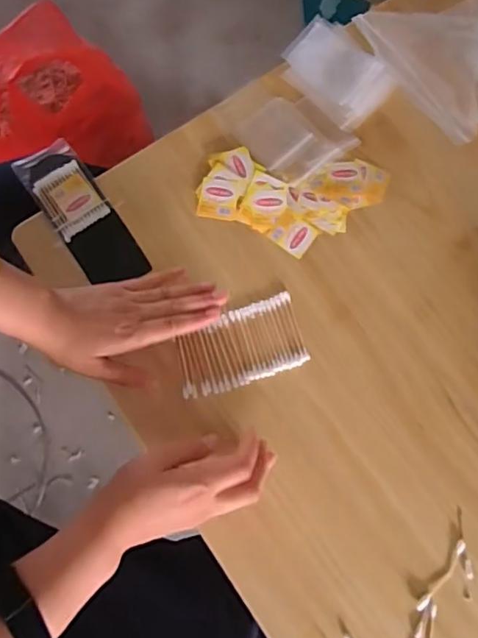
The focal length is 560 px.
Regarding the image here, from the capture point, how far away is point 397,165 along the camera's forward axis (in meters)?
0.63

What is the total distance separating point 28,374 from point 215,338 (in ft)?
2.04

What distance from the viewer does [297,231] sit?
60.0cm

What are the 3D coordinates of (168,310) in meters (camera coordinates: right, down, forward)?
(-0.067, -0.009, 0.521)

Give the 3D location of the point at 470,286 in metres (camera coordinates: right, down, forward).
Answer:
(0.242, -0.037, 0.612)

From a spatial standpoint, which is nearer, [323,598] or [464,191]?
[323,598]

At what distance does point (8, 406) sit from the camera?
102.7 cm

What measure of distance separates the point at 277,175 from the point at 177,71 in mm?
784

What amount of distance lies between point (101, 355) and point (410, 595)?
0.36 m

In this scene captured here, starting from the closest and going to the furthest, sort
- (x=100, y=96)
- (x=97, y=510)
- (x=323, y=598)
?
(x=97, y=510), (x=323, y=598), (x=100, y=96)

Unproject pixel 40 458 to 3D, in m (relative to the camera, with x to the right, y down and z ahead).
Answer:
(-0.363, 0.249, 1.023)

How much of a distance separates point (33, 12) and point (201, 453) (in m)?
0.80

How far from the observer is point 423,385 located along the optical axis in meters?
0.58

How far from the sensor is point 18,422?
1027mm

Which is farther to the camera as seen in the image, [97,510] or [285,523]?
[285,523]

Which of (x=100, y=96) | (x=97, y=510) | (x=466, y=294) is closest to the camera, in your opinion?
(x=97, y=510)

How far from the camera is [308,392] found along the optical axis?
571 millimetres

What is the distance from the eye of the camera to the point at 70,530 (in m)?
0.45

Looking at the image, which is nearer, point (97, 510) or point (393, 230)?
point (97, 510)

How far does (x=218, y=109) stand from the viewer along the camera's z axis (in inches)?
24.21

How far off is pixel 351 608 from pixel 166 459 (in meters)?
0.23

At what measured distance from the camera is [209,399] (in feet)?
1.85

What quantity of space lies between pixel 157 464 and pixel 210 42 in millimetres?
1082
